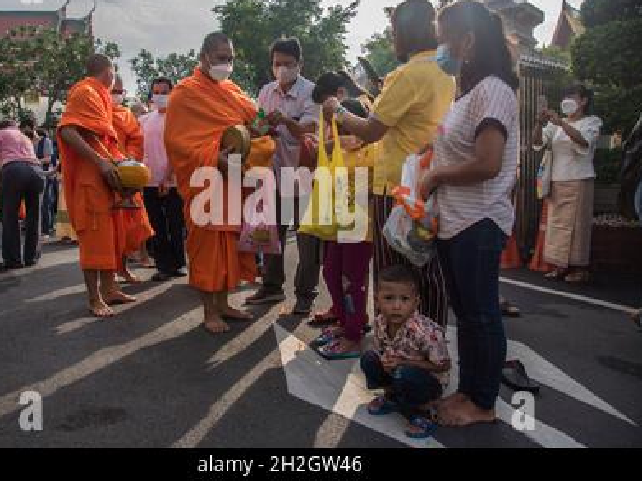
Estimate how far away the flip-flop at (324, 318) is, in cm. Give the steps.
Endpoints: (308, 324), (336, 315)
Real size ≈ 21.0 cm
Apparent size = √((336 − 308)² + (324 − 315)²) = 29 px
Focal length ≈ 610 px
Distance from the camera = focal length × real size ÷ apparent size = 610 × 21.0 ÷ 29 = 441.7 cm
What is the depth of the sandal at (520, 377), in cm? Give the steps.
Endpoints: (508, 359), (534, 395)
Real size ≈ 23.2 cm
Apparent size = √((534 − 508)² + (395 − 359)²) = 44 px
Distance from the camera = focal length × real size ÷ apparent size = 610 × 23.2 ÷ 44 = 321.6 cm
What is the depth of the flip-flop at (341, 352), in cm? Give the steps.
Endpoints: (317, 353), (360, 350)
Real size ≈ 25.5 cm
Apparent size = √((360 − 317)² + (353 − 350)²) = 43 px
Distance from the camera = focal length × real size ÷ apparent size = 610 × 25.5 ÷ 43 = 361.7 cm
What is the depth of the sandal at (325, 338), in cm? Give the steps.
Endpoints: (313, 348), (337, 328)
Real size ≈ 20.3 cm
Apparent size = √((337 − 313)² + (348 − 328)²) = 31 px
Distance from the camera = focal length × real size ÷ apparent size = 610 × 20.3 ÷ 31 = 399.5 cm
